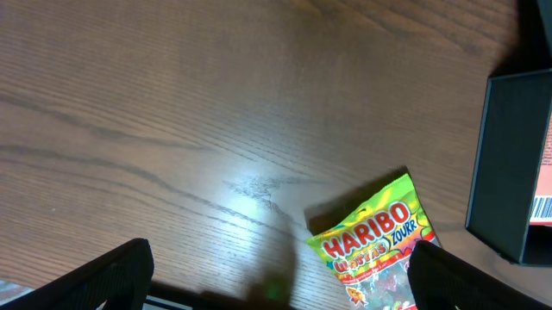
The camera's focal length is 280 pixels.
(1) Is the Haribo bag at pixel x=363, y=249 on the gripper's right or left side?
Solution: Right, no doubt.
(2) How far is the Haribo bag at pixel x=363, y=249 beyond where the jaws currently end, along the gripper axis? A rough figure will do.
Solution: Looks like 17 cm.
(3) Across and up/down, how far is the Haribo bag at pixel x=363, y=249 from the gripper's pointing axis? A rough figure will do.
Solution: The gripper should go 10 cm right and 17 cm down.
